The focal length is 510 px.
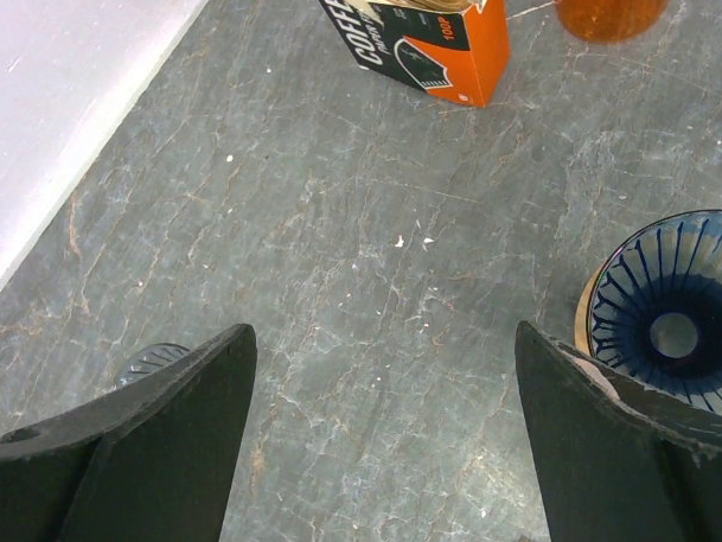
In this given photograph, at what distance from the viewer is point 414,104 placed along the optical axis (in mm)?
464

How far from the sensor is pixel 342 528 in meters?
0.426

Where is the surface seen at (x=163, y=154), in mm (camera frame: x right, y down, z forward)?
(-209, -123, 555)

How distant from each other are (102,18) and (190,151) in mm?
158

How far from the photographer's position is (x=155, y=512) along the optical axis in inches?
3.41

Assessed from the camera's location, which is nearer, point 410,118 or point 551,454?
point 551,454

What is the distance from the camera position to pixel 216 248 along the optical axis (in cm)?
51.3

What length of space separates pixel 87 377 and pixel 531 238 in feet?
1.513

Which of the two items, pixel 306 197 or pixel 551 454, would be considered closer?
pixel 551 454

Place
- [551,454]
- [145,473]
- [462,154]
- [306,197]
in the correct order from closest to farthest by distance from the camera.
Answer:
[145,473], [551,454], [462,154], [306,197]

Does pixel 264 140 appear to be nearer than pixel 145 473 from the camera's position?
No

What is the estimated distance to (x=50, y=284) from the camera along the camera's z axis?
581 millimetres

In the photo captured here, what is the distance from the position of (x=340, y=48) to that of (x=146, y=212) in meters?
0.263

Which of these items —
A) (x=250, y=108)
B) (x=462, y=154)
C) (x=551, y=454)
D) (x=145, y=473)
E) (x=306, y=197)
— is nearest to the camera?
(x=145, y=473)

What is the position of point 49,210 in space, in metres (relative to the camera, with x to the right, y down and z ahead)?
(-0.353, -0.069, 0.598)

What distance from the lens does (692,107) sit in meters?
0.383

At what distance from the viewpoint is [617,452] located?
0.080m

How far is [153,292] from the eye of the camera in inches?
20.87

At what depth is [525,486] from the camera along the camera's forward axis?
0.382 m

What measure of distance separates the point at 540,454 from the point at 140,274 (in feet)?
1.637

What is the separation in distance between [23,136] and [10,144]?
0.046ft

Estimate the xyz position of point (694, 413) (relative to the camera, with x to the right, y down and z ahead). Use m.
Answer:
(0.054, 0.023, 0.080)

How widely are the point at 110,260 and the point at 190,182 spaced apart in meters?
0.121
